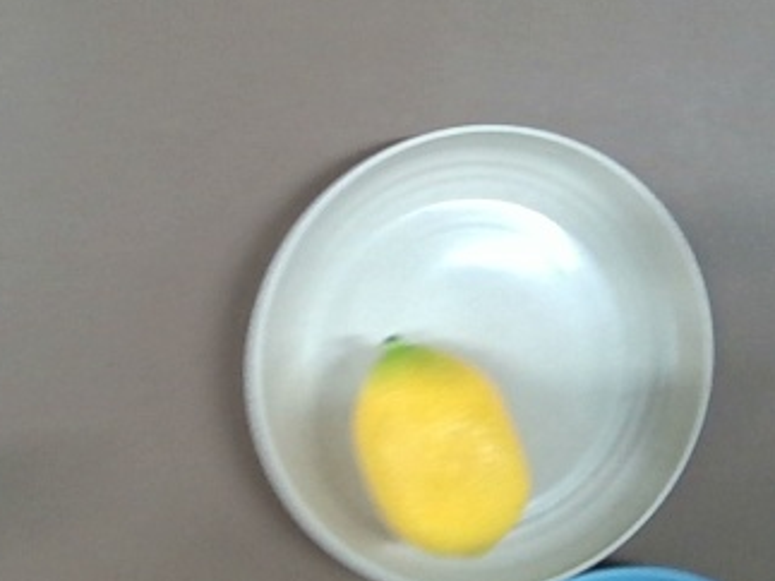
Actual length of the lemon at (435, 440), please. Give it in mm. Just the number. 89
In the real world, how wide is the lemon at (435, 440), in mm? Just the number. 60
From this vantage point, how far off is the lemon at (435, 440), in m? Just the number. 0.348
